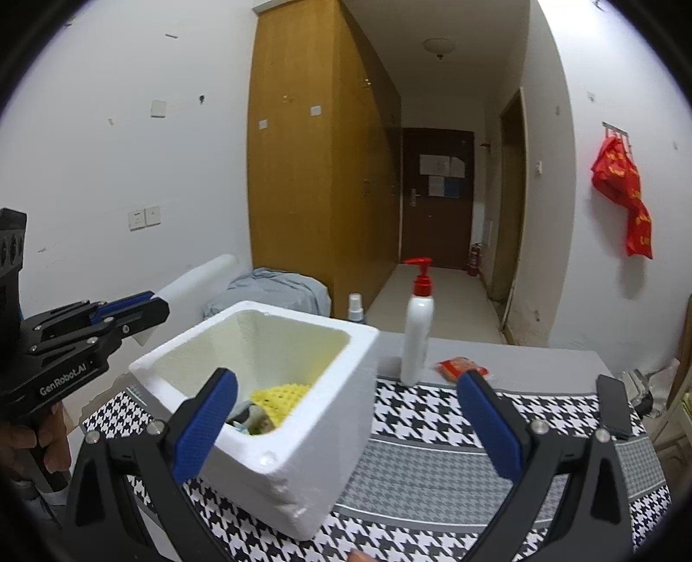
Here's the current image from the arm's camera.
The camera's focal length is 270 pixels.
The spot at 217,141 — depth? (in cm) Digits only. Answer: 118.0
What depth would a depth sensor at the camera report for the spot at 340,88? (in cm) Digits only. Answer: 122.0
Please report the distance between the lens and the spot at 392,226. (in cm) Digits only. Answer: 316.7
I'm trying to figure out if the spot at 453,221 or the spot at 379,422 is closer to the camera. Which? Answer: spot at 379,422
